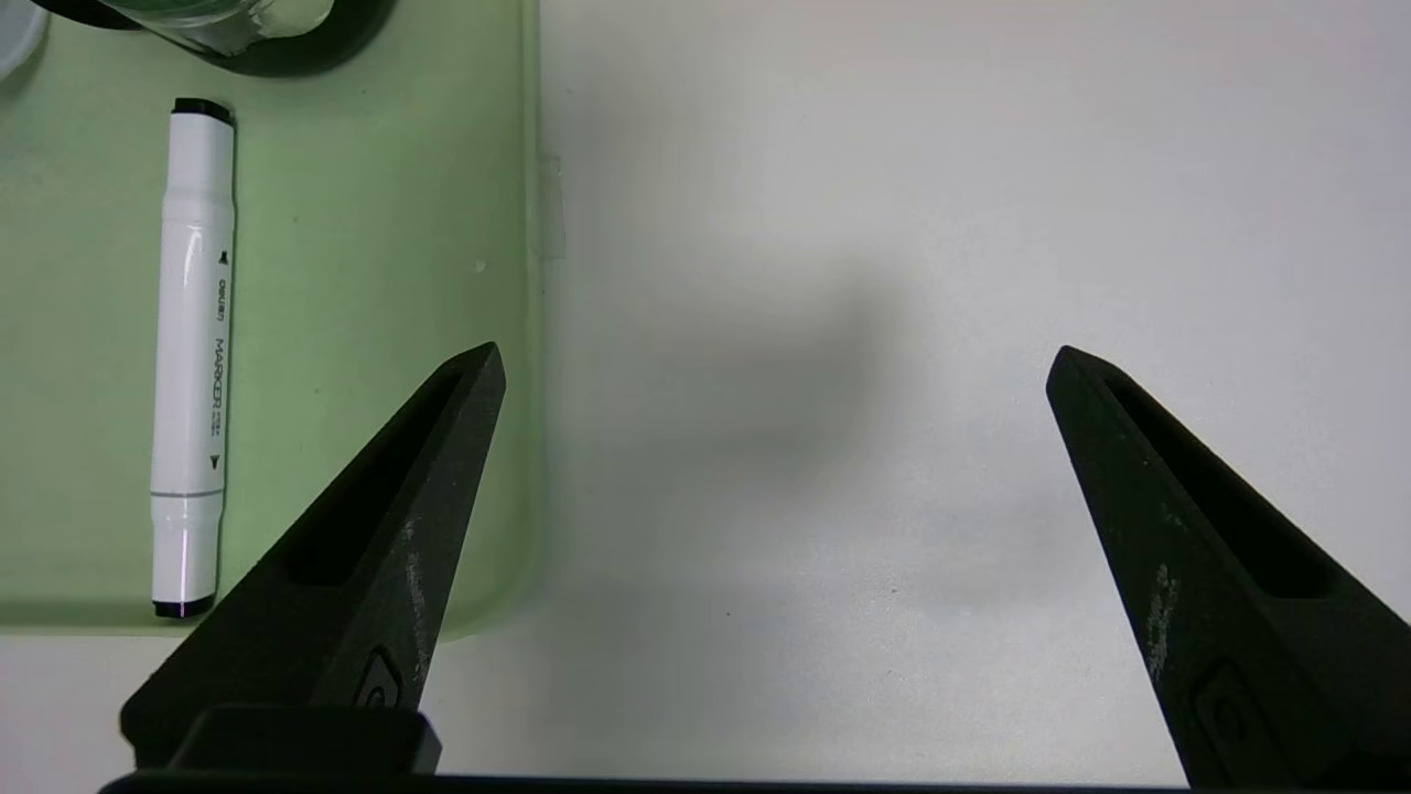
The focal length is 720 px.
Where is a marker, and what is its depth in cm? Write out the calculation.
Position in the image: (197, 354)
Edge pixels: (182, 618), (202, 99)
Apparent span = sqrt((202 - 182)^2 + (618 - 99)^2) = 519 px
Real span: about 15.1 cm
Depth = focal length * real span / apparent span = 720 * 15.1 / 519 = 20.9 cm
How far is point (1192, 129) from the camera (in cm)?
20.4
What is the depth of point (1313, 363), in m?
0.200
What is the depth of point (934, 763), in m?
0.204
